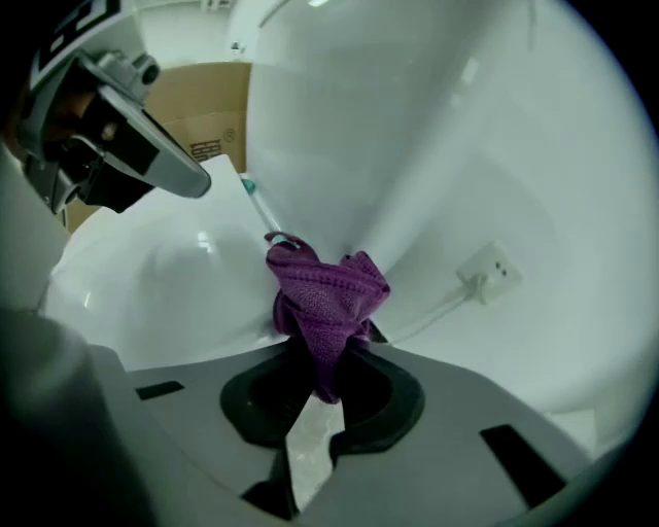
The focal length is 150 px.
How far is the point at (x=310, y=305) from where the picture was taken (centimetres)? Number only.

9.1

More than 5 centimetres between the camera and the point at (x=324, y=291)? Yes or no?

Yes.

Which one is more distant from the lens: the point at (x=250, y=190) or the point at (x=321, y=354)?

point at (x=250, y=190)

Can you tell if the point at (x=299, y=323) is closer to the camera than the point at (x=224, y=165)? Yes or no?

Yes.

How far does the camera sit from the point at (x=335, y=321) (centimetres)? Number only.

8.9

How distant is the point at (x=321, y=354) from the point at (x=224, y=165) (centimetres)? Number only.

35.7

